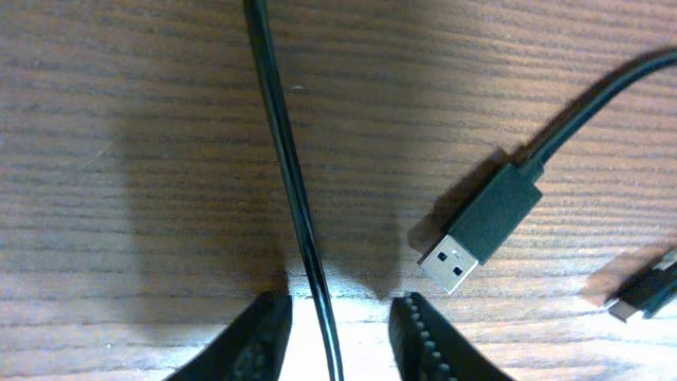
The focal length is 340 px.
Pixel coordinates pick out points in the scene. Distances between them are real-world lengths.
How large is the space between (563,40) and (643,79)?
0.034 meters

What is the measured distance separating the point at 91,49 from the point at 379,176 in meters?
0.075

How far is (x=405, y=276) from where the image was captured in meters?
0.106

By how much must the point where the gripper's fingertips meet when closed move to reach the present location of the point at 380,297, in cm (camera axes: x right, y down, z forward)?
(1.3, -0.1, 1.0)

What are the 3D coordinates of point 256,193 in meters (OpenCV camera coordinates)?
(-0.022, 0.001, 0.090)

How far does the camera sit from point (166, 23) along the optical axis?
7.7 centimetres

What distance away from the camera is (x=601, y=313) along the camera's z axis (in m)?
0.128

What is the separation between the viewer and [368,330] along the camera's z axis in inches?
4.23

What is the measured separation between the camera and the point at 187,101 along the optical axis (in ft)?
0.269

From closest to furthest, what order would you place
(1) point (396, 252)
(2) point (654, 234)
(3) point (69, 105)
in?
1. (3) point (69, 105)
2. (1) point (396, 252)
3. (2) point (654, 234)

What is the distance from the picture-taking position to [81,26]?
2.92 inches

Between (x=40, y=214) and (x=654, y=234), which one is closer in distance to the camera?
(x=40, y=214)

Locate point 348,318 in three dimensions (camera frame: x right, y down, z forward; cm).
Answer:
(0.2, 3.9, 10.5)

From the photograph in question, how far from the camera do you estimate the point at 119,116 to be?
0.261 ft

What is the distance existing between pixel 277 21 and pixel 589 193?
0.111 meters

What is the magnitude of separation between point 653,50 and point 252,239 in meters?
0.135

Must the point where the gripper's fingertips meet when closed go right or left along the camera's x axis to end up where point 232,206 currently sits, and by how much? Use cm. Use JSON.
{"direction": "left", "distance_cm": 2.8}

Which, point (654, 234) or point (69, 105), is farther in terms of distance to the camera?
point (654, 234)

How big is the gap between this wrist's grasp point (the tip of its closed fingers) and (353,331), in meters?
0.016

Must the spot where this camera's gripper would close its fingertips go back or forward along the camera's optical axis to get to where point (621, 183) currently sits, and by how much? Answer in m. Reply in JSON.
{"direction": "forward", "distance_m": 0.020}

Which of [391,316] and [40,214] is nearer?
[40,214]

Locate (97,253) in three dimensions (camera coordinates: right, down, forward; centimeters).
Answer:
(-6.1, 1.6, 8.6)

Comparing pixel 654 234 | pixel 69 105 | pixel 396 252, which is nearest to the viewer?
pixel 69 105

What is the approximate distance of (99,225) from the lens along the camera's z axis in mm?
84

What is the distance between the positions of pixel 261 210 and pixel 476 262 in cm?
6.2

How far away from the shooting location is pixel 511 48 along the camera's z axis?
0.096 m

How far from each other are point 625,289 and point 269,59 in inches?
5.84
